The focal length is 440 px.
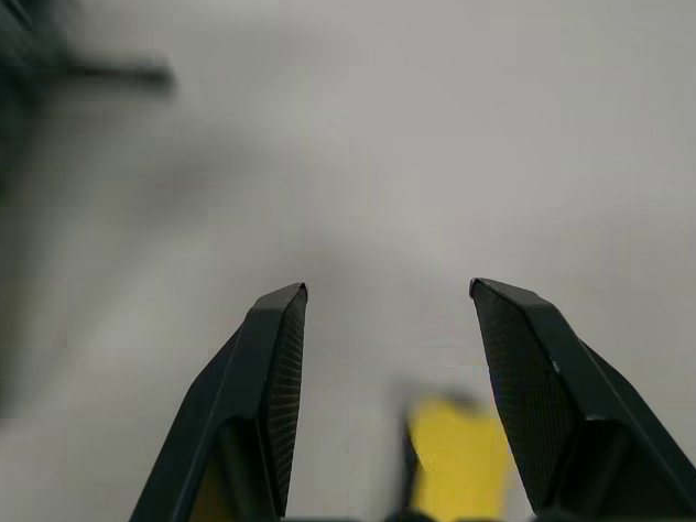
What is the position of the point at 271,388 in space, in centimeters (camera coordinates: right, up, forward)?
(-1.1, -1.9, 6.5)

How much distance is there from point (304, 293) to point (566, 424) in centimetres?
5.9

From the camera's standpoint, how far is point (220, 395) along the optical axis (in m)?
0.064

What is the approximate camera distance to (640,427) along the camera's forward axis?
6.0 centimetres

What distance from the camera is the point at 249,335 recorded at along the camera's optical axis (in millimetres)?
73

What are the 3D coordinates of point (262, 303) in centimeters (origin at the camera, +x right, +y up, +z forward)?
(-1.6, -0.8, 8.4)

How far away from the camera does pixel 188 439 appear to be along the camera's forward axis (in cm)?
5.9

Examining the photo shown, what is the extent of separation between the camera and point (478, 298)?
0.335ft

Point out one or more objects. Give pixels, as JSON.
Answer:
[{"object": "eraser", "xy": [459, 458]}]

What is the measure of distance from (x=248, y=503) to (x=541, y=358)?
0.168 feet

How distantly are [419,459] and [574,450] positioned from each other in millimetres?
85

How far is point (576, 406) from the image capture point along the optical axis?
0.062 m

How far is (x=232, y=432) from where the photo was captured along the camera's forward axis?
60mm

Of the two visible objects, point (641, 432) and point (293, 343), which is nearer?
point (641, 432)

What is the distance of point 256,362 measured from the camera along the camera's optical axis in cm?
6.8
